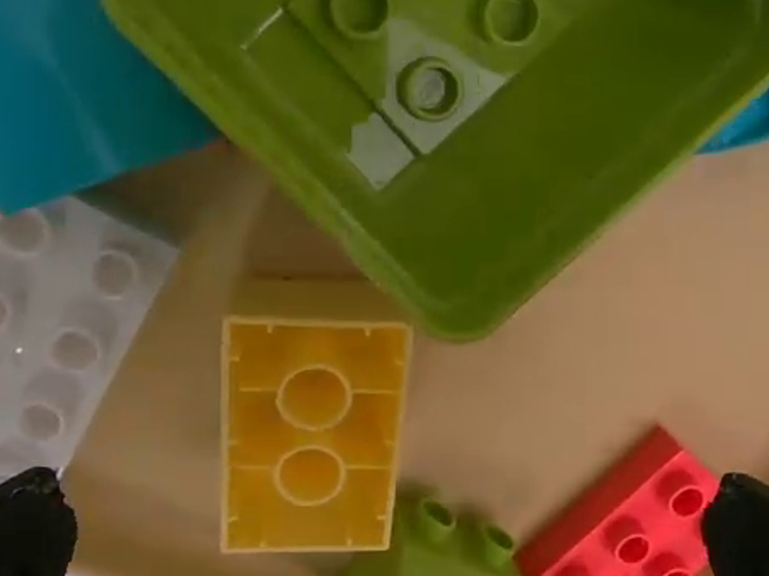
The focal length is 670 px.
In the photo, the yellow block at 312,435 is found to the left of the gripper.
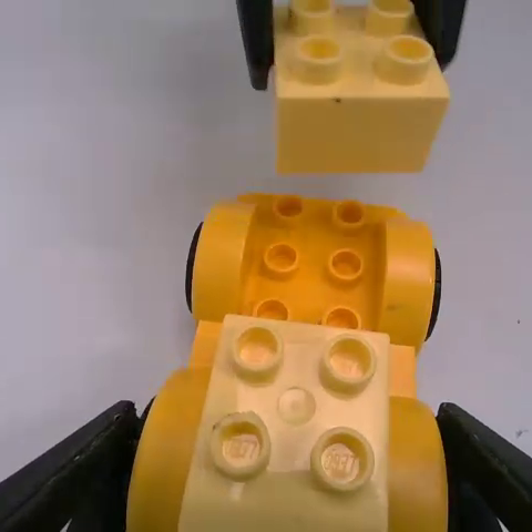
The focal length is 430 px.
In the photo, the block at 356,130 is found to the right of the gripper.
